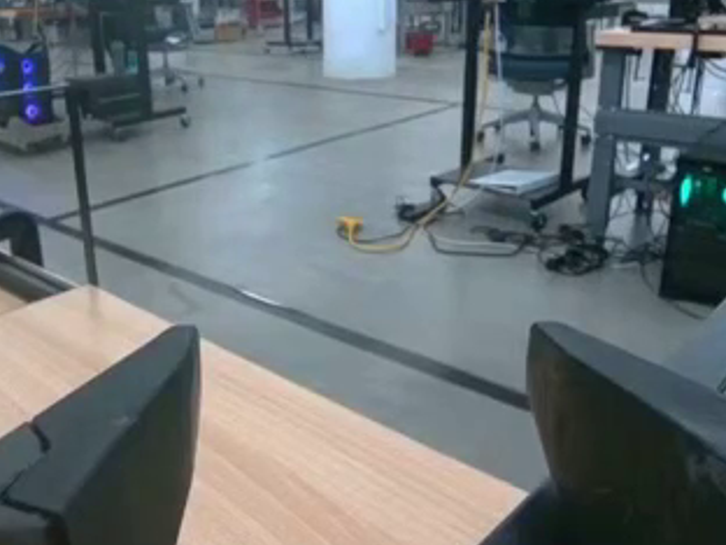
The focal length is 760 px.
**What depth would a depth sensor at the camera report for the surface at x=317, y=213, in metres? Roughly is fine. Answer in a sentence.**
Along the camera's viewing axis, the surface at x=317, y=213 is 3.3 metres out.

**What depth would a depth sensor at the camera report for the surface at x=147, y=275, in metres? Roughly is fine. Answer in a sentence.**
Along the camera's viewing axis, the surface at x=147, y=275 is 2.7 metres out.

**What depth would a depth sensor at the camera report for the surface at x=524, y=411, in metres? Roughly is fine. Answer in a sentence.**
Along the camera's viewing axis, the surface at x=524, y=411 is 1.9 metres out.

